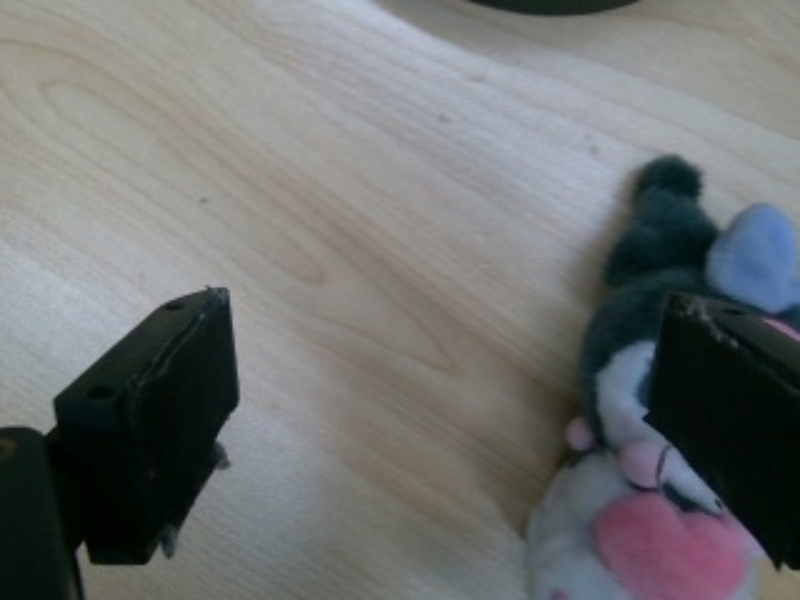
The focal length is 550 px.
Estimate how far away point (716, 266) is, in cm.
12.8
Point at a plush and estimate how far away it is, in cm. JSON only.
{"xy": [633, 533], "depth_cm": 11.6}
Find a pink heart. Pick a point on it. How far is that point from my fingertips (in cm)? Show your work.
Where the fingertips would meet: pixel (439, 331), depth ~ 11.2 cm
Pink heart: pixel (676, 553), depth ~ 11.2 cm
Ahead = object depth - fingertip depth = 11.2 - 11.2 = 0.0 cm
Right of the fingertips ~ 4.9 cm
Down from the fingertips ~ 4.6 cm
Distance = sqrt(ahead**2 + right**2 + down**2) = sqrt(0.0**2 + 4.9**2 + 4.6**2) = 6.7 cm
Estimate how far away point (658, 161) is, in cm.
16.1
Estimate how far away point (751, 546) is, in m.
0.11
